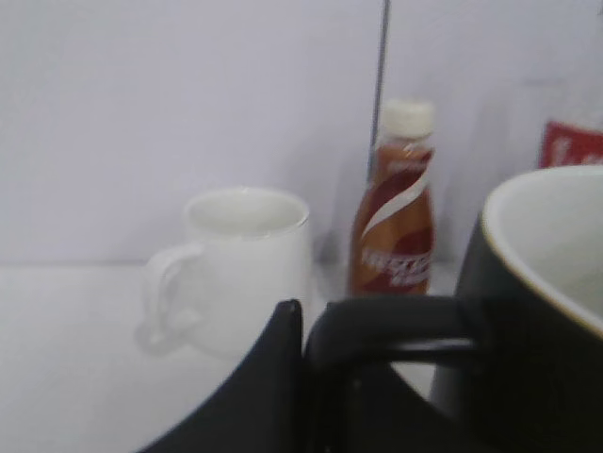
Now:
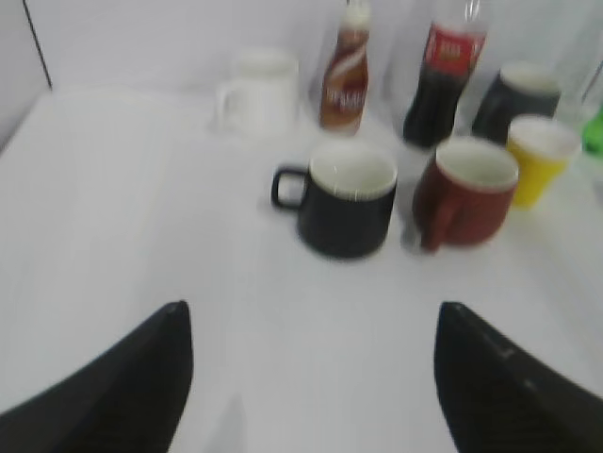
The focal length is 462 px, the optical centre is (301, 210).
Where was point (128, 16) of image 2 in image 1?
[19, 147]
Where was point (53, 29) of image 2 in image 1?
out of view
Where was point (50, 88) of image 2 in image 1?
out of view
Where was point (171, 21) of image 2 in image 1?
[94, 153]
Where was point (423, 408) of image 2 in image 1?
out of view
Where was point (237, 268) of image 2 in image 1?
out of view
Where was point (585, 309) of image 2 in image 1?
out of view
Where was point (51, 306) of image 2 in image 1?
out of view
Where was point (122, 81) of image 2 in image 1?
[7, 253]
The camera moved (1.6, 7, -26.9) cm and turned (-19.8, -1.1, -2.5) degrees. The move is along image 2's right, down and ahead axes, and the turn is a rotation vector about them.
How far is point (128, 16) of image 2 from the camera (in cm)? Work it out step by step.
Match in image 1: (19, 147)
Lens distortion: small
With the camera's turn undone = (19, 147) rotated by (19.8, 1.1, 2.5) degrees = (5, -43)
Shift in x = 5 - 128 = -123 px
Pixels from centre = 5 - 301 = -296 px
Depth = (focal length * move right - pixels from centre * move ahead) / shift = (462 * 1.6 - (-296) * (-26.9)) / (-123) = (739.2 - 7962.4) / (-123) = -7223.2 / (-123) = 58.7 cm
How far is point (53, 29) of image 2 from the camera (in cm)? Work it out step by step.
Match in image 1: out of view, so can't triangulate
Depth ≈ 58.6 cm
